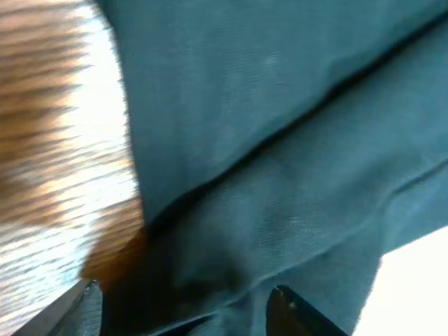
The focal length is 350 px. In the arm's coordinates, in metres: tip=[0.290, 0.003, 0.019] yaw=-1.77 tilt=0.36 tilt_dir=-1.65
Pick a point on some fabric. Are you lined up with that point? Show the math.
Fabric: at (328, 92)
Spot straight below the gripper: (158, 246)
Offset right in the picture ≈ 0.063 m
Offset up in the picture ≈ 0.046 m
Picture right, in the arm's axes = (cos(yaw), sin(yaw)) = (cos(-1.77), sin(-1.77)) = (-0.198, -0.980)
Picture up, in the arm's axes = (-sin(yaw), cos(yaw)) = (0.980, -0.198)
Move = offset right · picture right + offset up · picture up = 0.063 · (-0.198, -0.980) + 0.046 · (0.980, -0.198) = (0.033, -0.071) m
Target = tip + move = (0.290, 0.003) + (0.033, -0.071) = (0.323, -0.068) m
Length of the move = √(0.033² + (-0.071)²) = 0.078 m
Lined up (within 0.02 m)? 0.078 ≥ 0.02, so no
